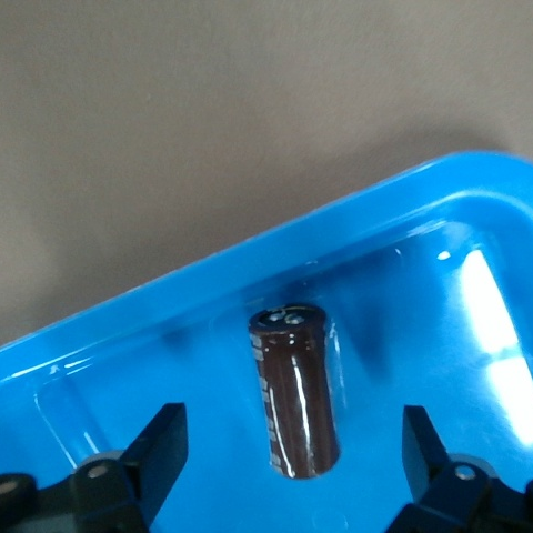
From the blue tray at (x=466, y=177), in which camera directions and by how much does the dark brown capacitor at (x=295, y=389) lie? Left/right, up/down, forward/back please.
5.1cm left, then 6.8cm down, then 2.8cm forward
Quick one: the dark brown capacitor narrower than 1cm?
Nope
